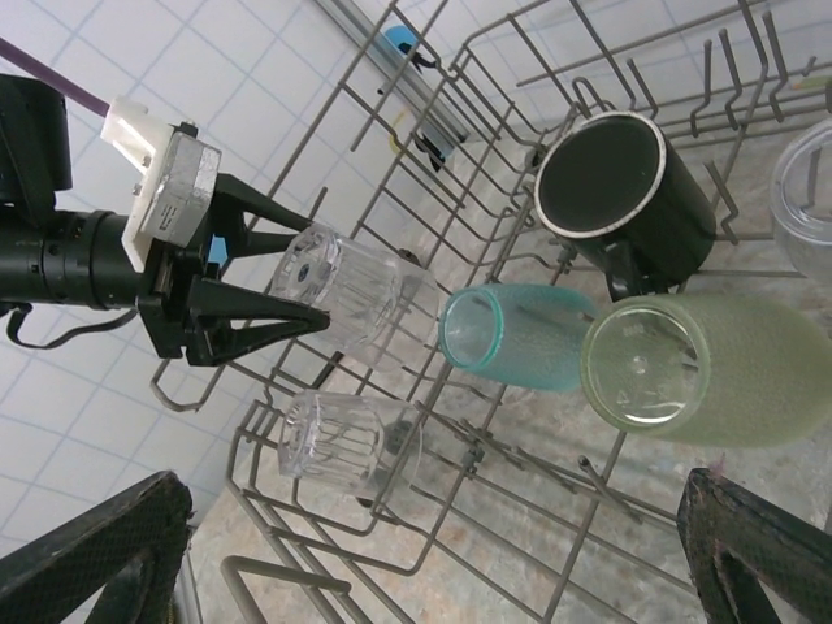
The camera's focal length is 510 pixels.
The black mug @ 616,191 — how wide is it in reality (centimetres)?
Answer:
7.5
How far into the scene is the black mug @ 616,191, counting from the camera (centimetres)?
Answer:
28.0
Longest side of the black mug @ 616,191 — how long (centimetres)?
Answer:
11.4
